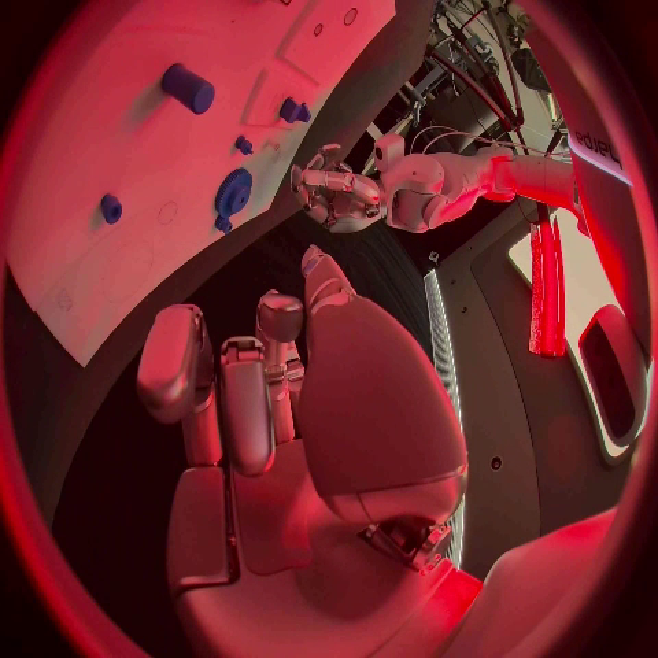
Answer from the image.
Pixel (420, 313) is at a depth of 86 in.
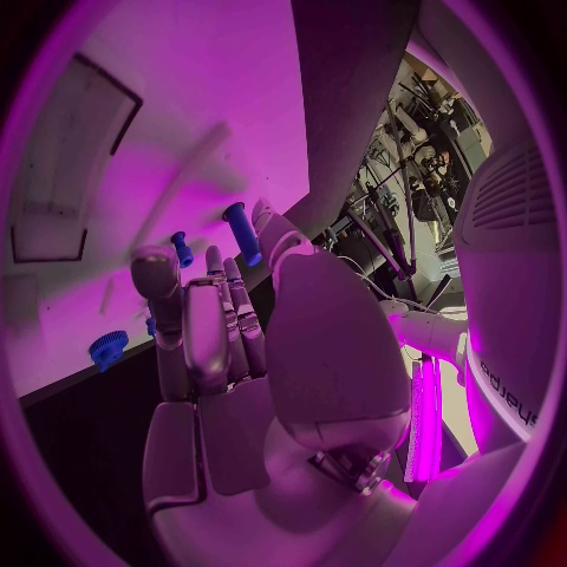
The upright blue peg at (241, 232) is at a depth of 5 in.
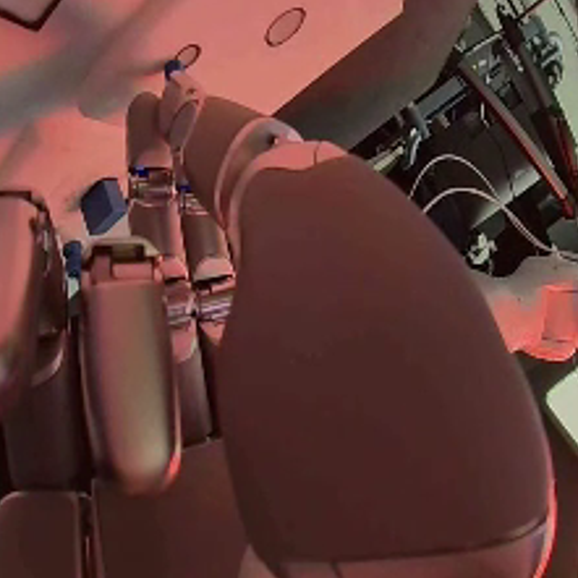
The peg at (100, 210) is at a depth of 6 in.
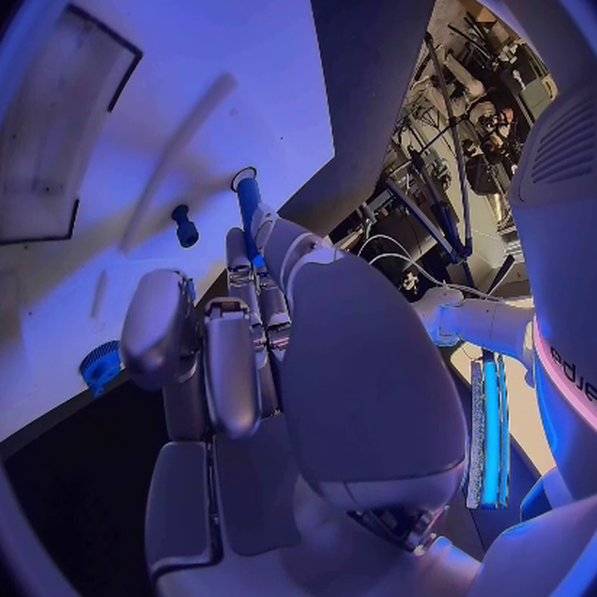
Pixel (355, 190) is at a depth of 16 in.
